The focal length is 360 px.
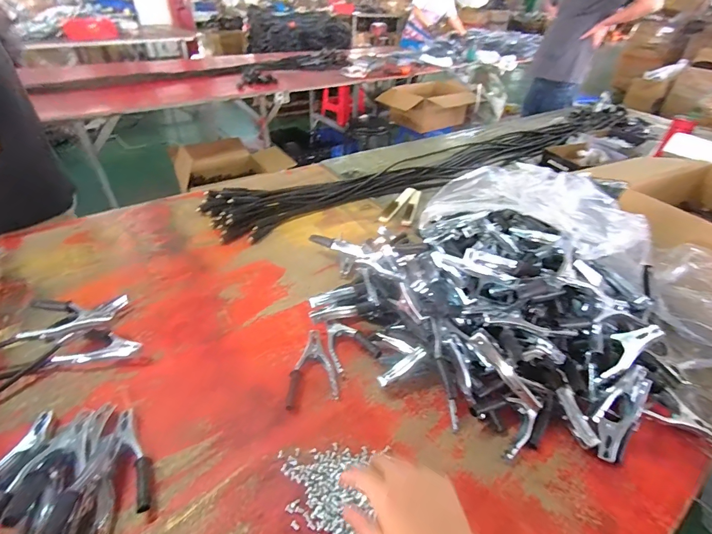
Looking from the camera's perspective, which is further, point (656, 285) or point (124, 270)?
point (124, 270)

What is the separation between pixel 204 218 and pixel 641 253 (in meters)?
0.985

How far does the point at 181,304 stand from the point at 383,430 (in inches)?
18.39

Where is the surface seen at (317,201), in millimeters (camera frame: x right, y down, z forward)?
(-113, -192, 1042)

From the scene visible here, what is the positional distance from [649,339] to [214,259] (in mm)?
841

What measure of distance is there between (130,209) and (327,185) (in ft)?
1.834

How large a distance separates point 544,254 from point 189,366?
0.639m

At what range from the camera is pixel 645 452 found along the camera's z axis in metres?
0.534

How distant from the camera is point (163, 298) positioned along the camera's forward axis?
0.735m

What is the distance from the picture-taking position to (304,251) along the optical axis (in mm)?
887

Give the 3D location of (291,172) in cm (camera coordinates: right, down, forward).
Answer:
(-22.9, -33.7, 127.4)

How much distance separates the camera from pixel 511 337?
0.527 metres

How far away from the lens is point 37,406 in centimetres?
55.3

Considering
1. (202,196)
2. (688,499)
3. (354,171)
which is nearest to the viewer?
(688,499)

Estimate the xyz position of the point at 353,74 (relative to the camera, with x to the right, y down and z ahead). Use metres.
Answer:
(-0.019, -1.320, 2.451)

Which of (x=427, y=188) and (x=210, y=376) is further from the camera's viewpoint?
(x=427, y=188)

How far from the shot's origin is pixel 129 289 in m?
0.742

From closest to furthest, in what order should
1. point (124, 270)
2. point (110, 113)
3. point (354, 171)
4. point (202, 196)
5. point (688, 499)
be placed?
point (688, 499) < point (124, 270) < point (202, 196) < point (354, 171) < point (110, 113)

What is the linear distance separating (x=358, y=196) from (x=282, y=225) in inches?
10.92

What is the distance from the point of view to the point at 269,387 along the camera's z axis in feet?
1.917

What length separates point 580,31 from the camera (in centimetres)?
207.9

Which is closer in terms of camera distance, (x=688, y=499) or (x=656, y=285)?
(x=688, y=499)

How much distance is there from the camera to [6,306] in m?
0.695
